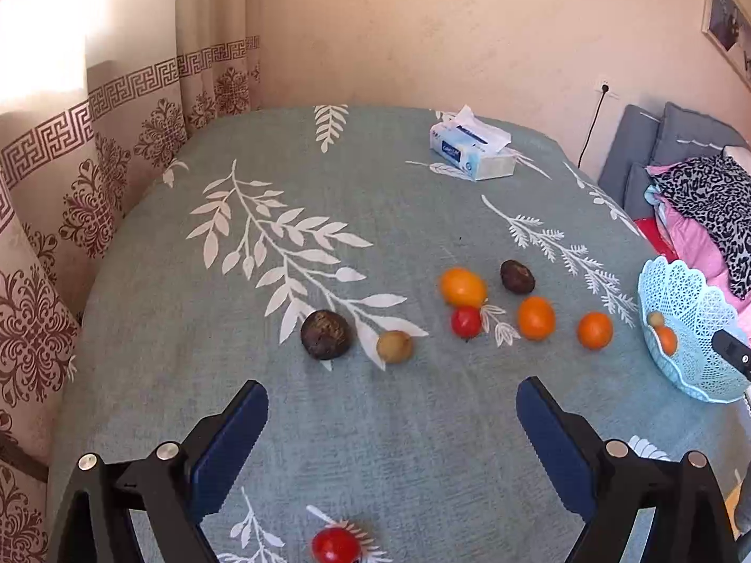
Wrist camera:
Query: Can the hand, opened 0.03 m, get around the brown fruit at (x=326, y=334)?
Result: no
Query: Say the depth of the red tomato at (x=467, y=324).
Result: 0.273 m
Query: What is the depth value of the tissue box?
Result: 0.461 m
